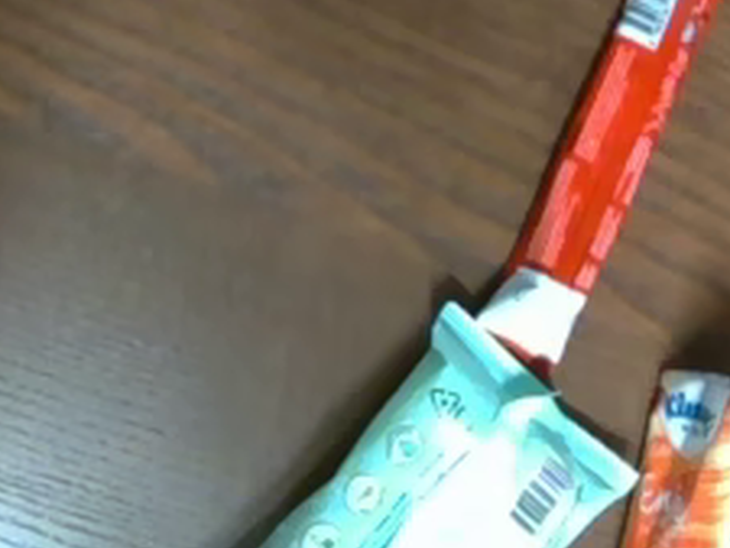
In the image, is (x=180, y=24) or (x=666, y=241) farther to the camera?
(x=666, y=241)

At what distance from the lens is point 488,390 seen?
1.092 feet

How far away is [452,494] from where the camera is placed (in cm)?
32.8

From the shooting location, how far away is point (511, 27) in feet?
1.13

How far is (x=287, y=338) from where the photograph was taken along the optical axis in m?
0.34

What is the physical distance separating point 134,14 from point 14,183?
0.06 m

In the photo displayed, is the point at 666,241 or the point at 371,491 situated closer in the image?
the point at 371,491

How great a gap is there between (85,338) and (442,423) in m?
0.11

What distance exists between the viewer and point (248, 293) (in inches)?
13.34

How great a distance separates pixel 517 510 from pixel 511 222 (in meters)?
0.09

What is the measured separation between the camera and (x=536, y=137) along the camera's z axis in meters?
0.35

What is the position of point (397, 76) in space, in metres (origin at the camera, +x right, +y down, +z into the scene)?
(0.011, -0.065, 0.341)

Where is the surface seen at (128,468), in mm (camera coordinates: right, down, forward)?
(-75, 61, 337)

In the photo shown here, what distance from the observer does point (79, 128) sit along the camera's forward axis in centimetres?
32.7

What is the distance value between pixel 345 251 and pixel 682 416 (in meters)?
0.12

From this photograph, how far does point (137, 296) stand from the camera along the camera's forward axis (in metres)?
0.33

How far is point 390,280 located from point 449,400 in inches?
1.78

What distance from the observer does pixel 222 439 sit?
34.1 cm

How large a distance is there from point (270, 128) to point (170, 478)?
11.6 centimetres

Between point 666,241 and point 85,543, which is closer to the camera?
point 85,543

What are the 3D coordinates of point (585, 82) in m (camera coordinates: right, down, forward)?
(0.074, -0.064, 0.350)
